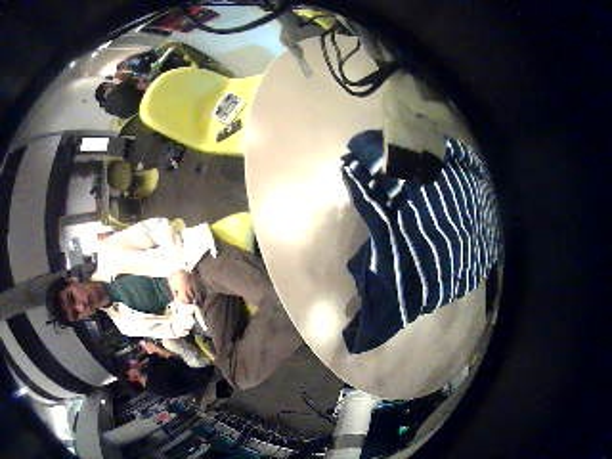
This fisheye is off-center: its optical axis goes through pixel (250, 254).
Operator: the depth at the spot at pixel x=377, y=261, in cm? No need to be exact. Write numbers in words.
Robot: Thirteen centimetres
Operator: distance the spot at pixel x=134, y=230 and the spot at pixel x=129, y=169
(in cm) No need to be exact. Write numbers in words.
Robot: One hundred seventy-eight centimetres
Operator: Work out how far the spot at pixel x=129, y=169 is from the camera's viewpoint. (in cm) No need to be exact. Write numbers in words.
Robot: One hundred forty centimetres
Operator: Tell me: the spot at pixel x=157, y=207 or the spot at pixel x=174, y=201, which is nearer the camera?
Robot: The spot at pixel x=174, y=201
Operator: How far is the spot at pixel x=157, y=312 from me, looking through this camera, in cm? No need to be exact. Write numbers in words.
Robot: Fifty-four centimetres
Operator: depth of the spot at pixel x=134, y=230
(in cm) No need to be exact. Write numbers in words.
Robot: Fifty-three centimetres
